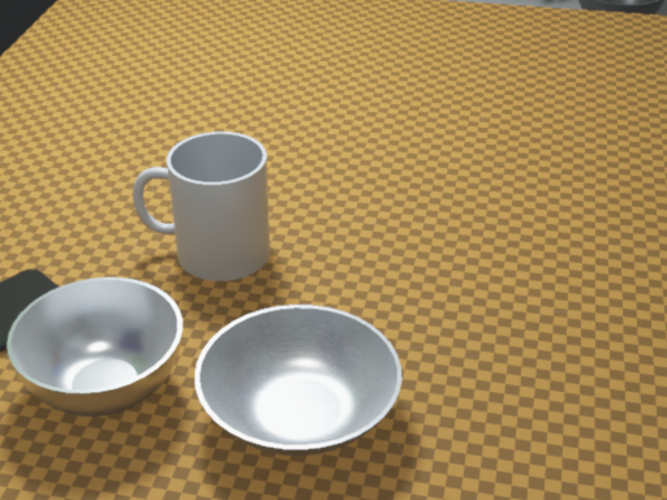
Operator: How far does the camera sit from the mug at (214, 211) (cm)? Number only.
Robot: 88.9
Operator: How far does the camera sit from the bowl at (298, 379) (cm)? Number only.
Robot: 82.7
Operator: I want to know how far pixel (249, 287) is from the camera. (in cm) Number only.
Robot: 92.8
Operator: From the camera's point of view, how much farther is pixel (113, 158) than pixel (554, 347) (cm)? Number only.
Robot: 23.8
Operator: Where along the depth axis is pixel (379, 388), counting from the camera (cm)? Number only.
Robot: 79.5
